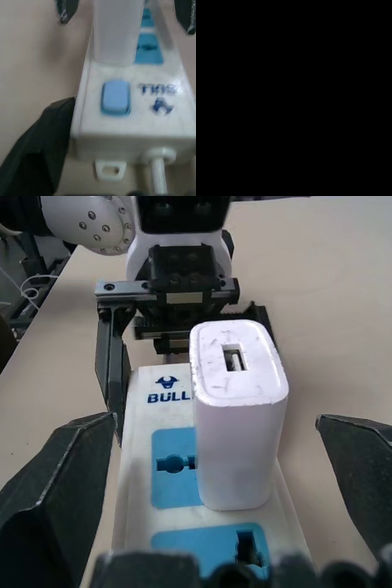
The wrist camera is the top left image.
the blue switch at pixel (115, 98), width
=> 1.3cm
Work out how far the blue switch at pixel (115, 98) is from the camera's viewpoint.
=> 8.0cm
